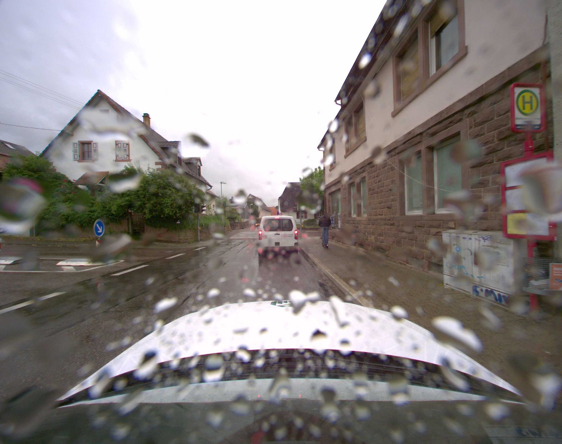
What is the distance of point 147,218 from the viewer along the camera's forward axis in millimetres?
15305

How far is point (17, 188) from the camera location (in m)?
13.6

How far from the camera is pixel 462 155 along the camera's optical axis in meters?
4.15

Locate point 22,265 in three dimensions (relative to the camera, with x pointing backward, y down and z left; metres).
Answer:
(-7.34, 1.55, 9.17)

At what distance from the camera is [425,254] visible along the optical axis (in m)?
5.19

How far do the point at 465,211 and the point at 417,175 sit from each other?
2061mm

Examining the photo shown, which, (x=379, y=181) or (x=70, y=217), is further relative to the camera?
(x=70, y=217)

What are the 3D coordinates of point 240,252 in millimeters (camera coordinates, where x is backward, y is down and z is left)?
(-10729, 1569, 2274)

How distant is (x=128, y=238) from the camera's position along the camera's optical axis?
49.4 feet

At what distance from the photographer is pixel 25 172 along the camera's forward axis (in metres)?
14.0

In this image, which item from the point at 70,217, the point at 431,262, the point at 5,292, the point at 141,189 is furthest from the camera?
the point at 70,217

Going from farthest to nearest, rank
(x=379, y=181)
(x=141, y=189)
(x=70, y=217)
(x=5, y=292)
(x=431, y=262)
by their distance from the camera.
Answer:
(x=70, y=217)
(x=141, y=189)
(x=5, y=292)
(x=379, y=181)
(x=431, y=262)

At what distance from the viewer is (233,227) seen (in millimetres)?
37938

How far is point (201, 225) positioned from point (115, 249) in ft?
33.8

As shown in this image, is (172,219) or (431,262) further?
(172,219)

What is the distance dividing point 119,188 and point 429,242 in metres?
16.3

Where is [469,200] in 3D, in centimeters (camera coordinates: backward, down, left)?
(-406, -38, -357)

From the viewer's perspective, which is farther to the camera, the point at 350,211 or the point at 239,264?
the point at 350,211

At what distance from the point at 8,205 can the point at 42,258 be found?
11.3 meters

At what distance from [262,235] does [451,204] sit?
635cm

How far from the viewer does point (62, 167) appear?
16.5 meters

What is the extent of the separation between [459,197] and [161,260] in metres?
17.1

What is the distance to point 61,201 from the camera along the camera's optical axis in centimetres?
1495
